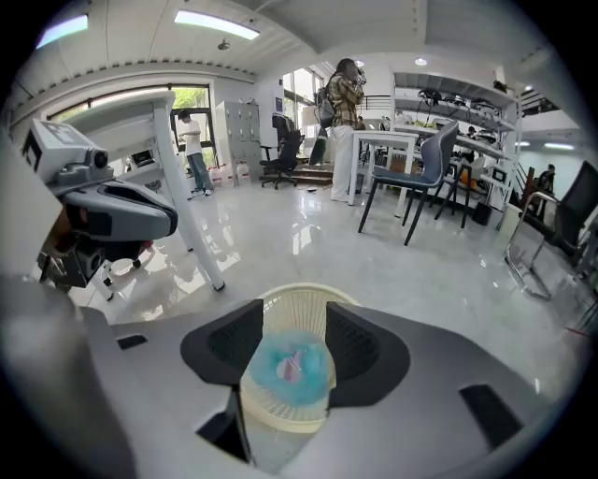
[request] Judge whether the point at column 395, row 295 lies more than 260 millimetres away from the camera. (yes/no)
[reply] yes
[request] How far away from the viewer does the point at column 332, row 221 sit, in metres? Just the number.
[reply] 1.189
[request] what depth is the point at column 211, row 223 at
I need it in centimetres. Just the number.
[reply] 132.0
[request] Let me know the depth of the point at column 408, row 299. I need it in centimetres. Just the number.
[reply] 49.9
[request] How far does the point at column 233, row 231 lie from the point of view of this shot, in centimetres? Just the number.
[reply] 114.0
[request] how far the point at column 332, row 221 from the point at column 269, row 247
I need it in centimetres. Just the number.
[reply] 59.0
